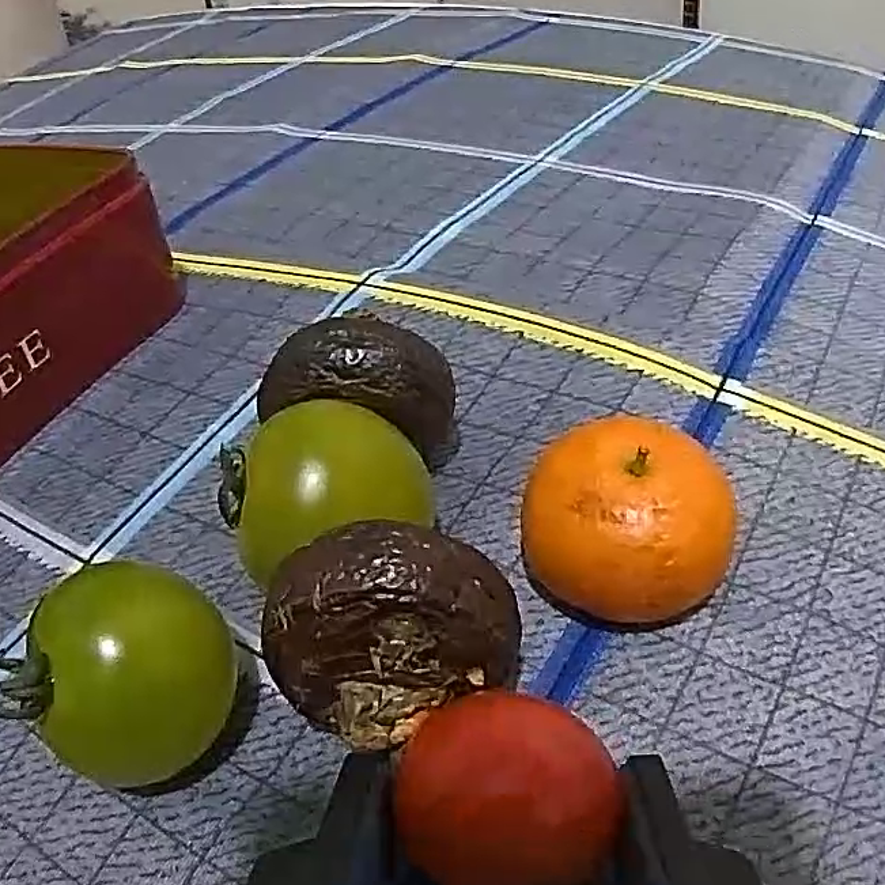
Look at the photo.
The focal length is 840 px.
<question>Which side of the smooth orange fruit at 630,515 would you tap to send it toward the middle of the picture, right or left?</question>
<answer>right</answer>
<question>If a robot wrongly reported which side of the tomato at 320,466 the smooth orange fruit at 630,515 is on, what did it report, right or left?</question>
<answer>left</answer>
